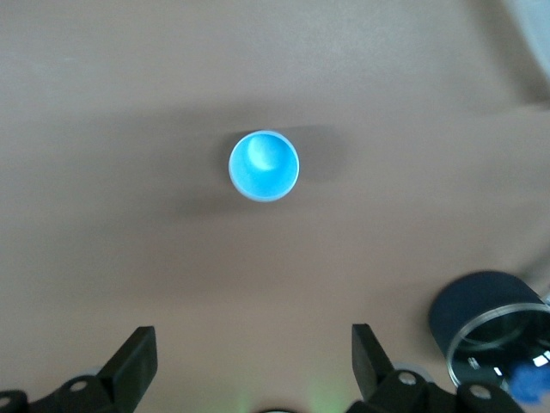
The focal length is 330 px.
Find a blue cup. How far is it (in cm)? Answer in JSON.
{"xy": [264, 163], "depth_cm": 43.8}
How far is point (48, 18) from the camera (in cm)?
39.1
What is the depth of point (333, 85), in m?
0.408
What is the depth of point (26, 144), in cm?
44.9
